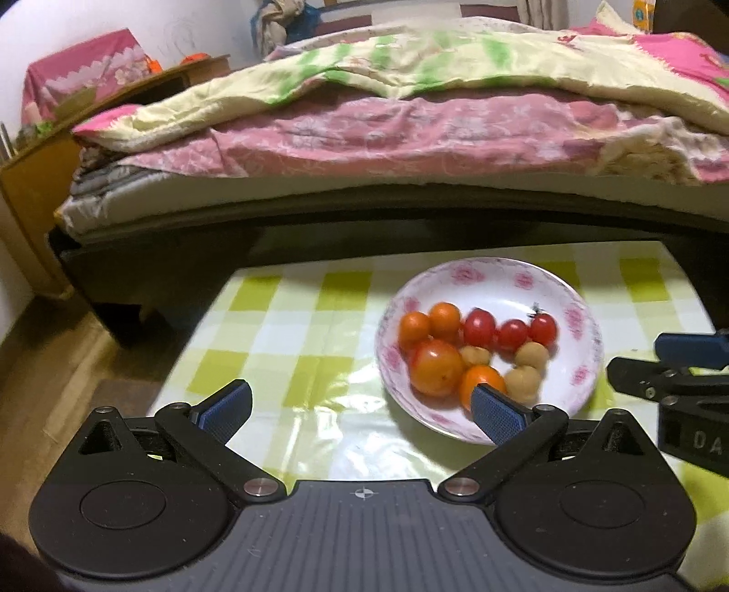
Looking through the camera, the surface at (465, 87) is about 29.3 centimetres away.
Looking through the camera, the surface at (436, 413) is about 23.7 centimetres away.
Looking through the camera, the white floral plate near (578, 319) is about 25.1 centimetres away.
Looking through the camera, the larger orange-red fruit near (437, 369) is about 23.4 centimetres away.
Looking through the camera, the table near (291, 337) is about 34.0 centimetres away.
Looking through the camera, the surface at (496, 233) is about 34.1 centimetres away.
